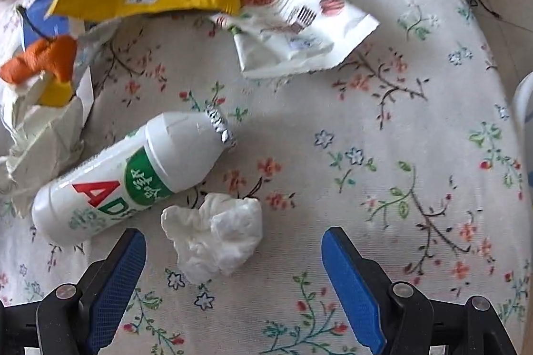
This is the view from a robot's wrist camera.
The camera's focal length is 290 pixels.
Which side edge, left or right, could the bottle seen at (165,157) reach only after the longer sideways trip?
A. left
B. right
B

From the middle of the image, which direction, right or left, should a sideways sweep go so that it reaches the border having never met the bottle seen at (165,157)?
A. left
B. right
B

